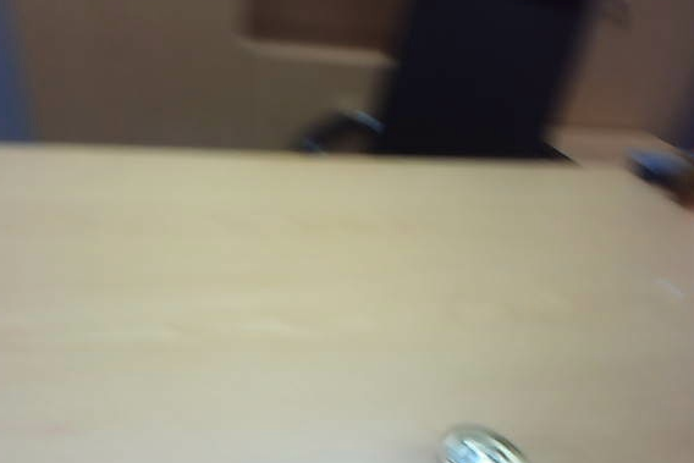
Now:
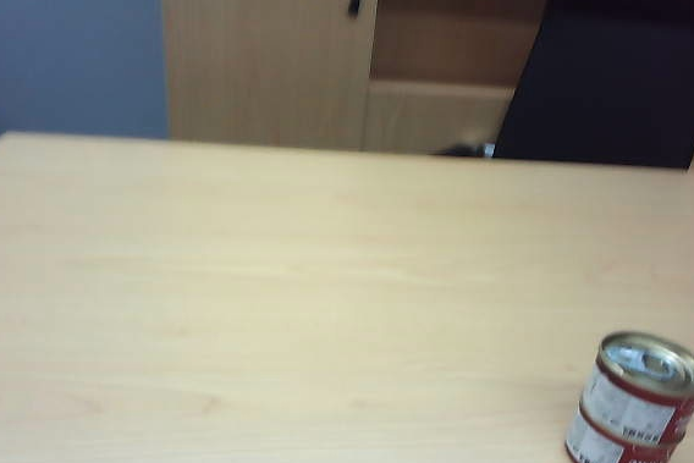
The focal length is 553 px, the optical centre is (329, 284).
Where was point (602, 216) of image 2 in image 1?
[467, 229]
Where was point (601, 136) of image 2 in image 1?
[474, 110]
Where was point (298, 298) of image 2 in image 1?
[177, 368]
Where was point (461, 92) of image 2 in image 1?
[343, 57]
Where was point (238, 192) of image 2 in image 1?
[109, 220]
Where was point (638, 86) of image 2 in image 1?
[507, 62]
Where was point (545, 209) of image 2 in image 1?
[417, 223]
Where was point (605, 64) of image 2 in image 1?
[478, 39]
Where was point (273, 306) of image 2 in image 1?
[150, 382]
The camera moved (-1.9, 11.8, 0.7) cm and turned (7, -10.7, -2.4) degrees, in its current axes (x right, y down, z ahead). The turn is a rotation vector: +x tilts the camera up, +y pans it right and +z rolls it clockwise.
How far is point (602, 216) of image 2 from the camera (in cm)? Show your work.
Same point in image 1: (467, 229)
Lens distortion: small
Corrected for the turn = (467, 229) rotated by (-7, 10.7, 2.4) degrees = (584, 304)
Parallax in y = 304 − 216 = 88 px
Pixels from centre = 304 − 284 = 20 px
Depth = (focal length × move down − pixels from centre × move ahead) / parallax = (553 × 11.8 − 20 × 0.7) / 88 = (6525.4 − 14) / 88 = 6511.4 / 88 = 74.0 cm
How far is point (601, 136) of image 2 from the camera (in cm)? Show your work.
Same point in image 1: (474, 110)
Lens distortion: small
Corrected for the turn = (474, 110) rotated by (-7, 10.7, 2.4) degrees = (591, 181)
Parallax in y = 181 − 136 = 45 px
Pixels from centre = 181 − 284 = -103 px
Depth = (focal length × move down − pixels from centre × move ahead) / parallax = (553 × 11.8 − (-103) × 0.7) / 45 = (6525.4 − (-72.1)) / 45 = 6597.5 / 45 = 146.6 cm
